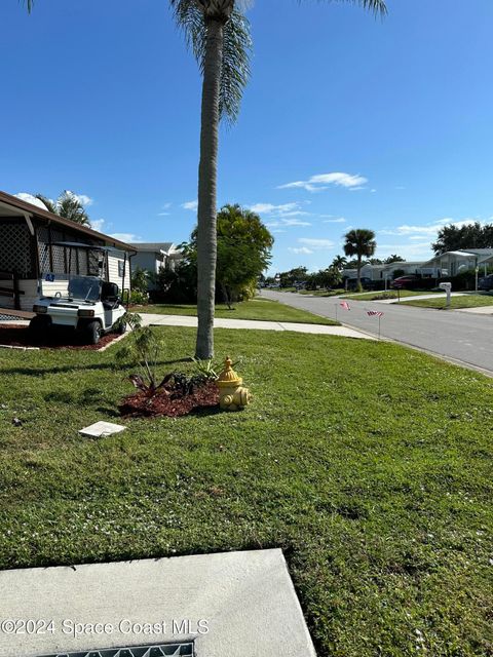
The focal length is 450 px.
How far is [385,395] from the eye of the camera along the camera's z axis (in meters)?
6.52

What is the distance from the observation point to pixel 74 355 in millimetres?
8344

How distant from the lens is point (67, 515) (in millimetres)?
3150

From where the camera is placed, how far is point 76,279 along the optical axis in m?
10.0

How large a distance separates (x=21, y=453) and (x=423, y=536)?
3385mm

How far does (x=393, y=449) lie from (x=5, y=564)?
338cm

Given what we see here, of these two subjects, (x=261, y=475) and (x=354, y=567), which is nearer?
(x=354, y=567)

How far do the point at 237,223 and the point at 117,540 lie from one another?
33473 mm

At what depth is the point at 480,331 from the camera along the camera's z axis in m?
16.5

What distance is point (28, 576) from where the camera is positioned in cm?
256

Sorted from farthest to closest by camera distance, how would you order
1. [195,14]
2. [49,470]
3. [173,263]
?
[173,263] > [195,14] > [49,470]

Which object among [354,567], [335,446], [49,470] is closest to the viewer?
[354,567]

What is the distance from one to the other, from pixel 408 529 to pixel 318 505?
63 centimetres

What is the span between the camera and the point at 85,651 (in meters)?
2.05

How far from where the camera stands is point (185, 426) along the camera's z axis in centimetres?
497

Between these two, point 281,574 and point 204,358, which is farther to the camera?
point 204,358

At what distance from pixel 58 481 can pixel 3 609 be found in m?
1.35

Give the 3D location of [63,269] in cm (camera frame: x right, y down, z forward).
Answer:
(-625, -201, 1541)

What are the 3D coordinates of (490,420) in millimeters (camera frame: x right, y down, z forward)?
(2936, 1106, 5438)

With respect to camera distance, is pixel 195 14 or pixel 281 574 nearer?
pixel 281 574

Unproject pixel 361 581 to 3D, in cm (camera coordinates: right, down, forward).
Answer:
(64, 142, 253)

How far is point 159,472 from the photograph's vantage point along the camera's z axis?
3.78m

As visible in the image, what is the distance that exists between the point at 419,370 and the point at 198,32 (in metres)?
8.30
